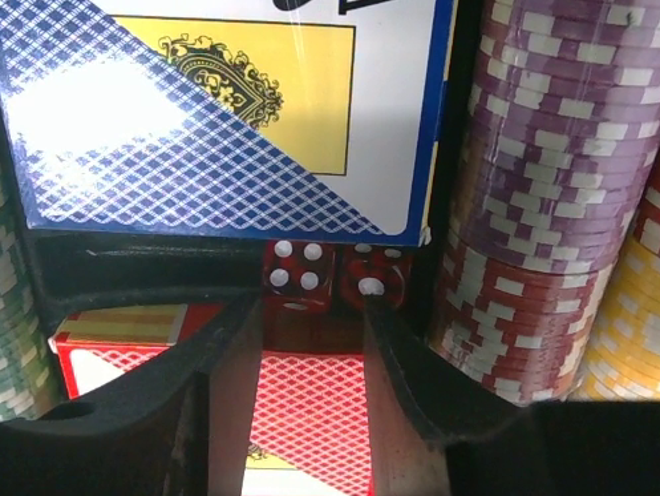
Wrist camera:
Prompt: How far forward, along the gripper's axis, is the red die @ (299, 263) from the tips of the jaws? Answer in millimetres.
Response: 6 mm

